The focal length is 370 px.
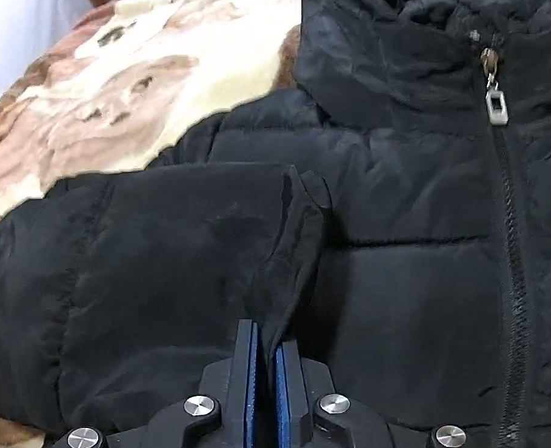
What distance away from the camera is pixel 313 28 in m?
0.24

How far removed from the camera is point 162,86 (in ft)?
1.34

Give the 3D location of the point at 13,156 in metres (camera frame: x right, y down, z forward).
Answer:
(-0.408, -0.111, 0.474)

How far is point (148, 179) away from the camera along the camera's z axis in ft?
0.57

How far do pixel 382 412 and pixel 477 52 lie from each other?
0.619 feet

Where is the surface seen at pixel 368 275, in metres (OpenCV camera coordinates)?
(0.038, 0.021, 0.148)

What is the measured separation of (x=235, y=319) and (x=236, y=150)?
0.11m

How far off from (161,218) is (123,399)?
0.08 meters

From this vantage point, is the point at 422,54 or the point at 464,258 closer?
the point at 464,258

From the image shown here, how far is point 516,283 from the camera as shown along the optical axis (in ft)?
0.41

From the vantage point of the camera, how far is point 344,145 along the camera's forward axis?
0.19 metres

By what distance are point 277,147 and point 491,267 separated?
0.420 feet

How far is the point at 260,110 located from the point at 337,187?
95mm

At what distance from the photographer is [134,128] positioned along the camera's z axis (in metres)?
0.36

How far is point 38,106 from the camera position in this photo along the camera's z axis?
576mm

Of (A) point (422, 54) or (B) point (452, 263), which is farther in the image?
(A) point (422, 54)

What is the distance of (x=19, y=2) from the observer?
1.17m

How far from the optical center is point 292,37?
0.35m

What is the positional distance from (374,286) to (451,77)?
0.13 meters

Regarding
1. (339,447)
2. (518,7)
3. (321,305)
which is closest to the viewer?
(339,447)

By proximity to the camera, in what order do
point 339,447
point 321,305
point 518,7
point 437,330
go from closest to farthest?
point 339,447 → point 437,330 → point 321,305 → point 518,7

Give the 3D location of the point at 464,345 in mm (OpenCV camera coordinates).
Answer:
(71, 44, 121)

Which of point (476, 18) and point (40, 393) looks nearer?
point (40, 393)
